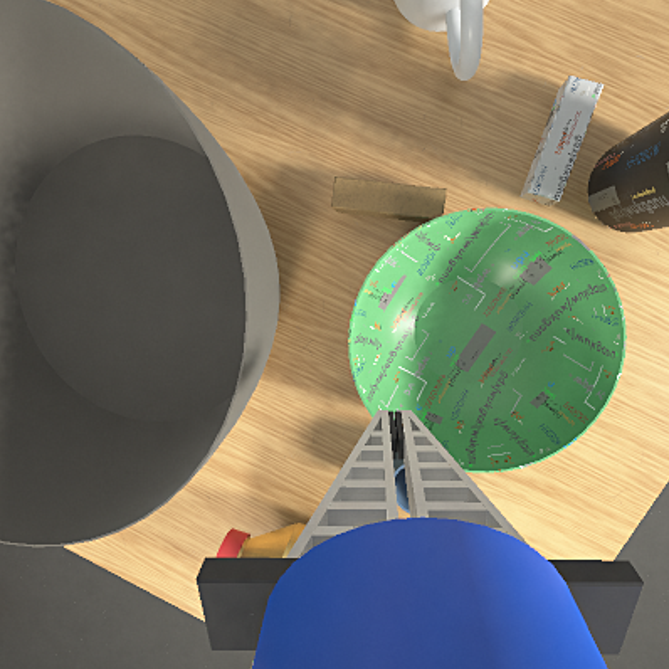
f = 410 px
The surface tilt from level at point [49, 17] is 86 deg.
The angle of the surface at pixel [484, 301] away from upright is 90 deg.
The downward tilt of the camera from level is 75 deg.
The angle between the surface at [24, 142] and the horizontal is 73 deg.
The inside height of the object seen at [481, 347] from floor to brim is 56 millimeters.
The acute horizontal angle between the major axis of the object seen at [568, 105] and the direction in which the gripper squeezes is 73 deg.
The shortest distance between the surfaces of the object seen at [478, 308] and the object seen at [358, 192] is 8 millimeters.
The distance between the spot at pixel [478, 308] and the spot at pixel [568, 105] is 122 millimeters.
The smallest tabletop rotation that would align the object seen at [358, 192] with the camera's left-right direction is 7 deg.
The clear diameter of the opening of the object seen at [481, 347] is 137 millimeters.
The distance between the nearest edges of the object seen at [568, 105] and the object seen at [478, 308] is 26 millimeters.
